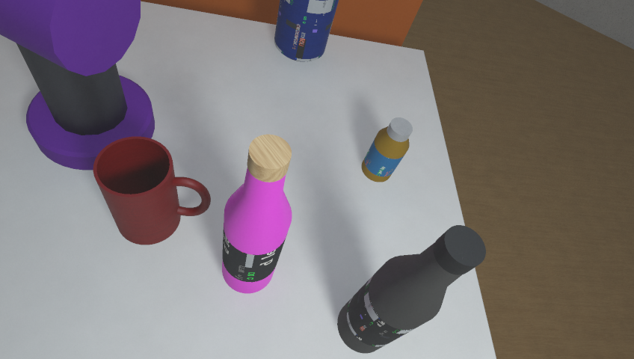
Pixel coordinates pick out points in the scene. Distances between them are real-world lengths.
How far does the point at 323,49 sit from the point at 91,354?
538 millimetres

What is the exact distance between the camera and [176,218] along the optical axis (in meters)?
0.460

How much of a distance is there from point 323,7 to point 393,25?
0.339 m

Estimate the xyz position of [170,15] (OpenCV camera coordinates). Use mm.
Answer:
(-248, -277, 674)

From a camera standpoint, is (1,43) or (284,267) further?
(1,43)

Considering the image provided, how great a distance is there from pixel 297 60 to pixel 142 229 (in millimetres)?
389

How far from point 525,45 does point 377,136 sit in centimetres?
234.7

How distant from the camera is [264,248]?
349 millimetres

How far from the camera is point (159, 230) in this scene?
441mm

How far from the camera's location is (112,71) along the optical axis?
44.3 cm

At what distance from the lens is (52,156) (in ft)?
1.553

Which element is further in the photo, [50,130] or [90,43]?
[50,130]

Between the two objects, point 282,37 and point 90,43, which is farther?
point 282,37

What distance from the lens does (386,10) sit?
84.8cm

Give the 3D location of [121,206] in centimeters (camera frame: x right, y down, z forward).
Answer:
(-18.7, 2.5, 38.2)

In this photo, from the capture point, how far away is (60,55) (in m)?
0.342

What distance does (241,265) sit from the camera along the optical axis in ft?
1.256
